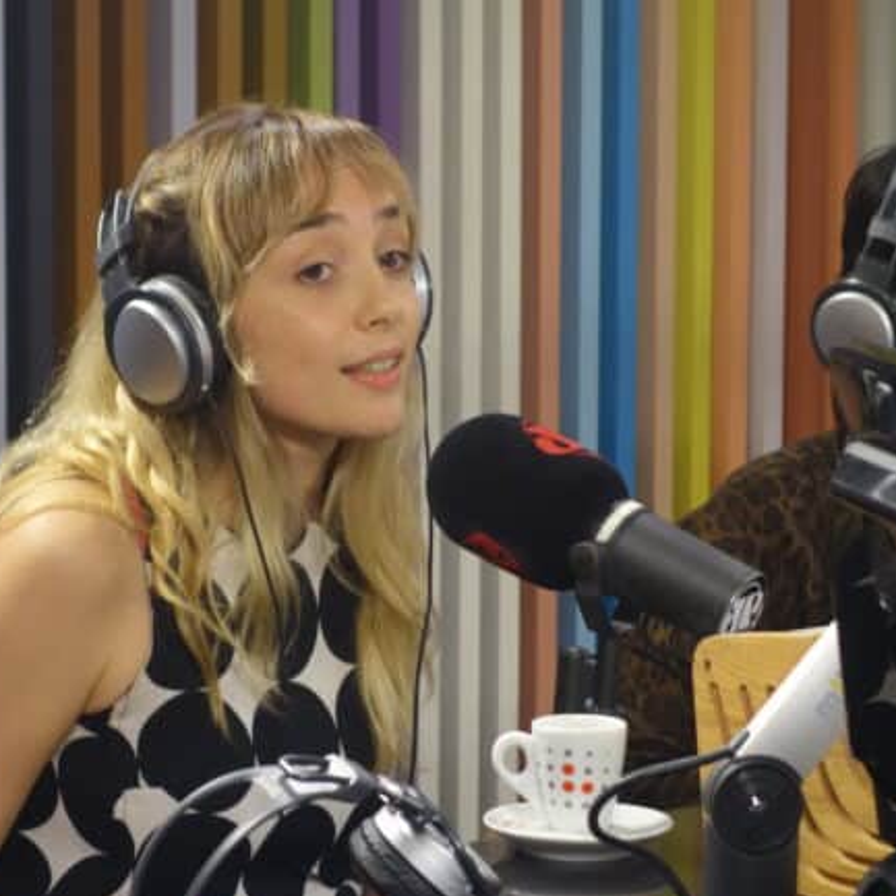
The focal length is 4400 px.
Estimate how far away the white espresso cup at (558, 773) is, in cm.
277.2
